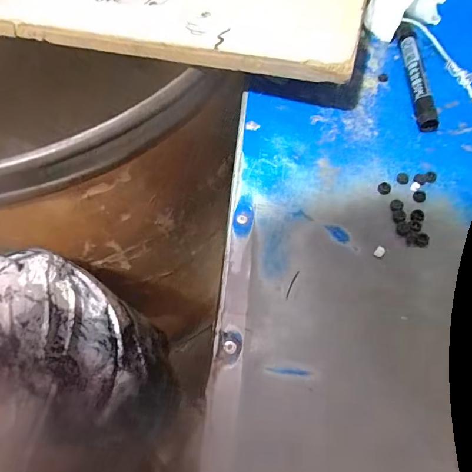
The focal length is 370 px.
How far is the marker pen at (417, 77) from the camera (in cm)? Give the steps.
Edge pixels: (403, 22), (430, 132)
Actual size across the view ≈ 9.6 cm
Size in pixels = √((430 - 403)² + (132 - 22)²) = 113 px
Distance from the camera = focal length · actual size / size in pixels = 370 · 9.6 / 113 = 31.4 cm
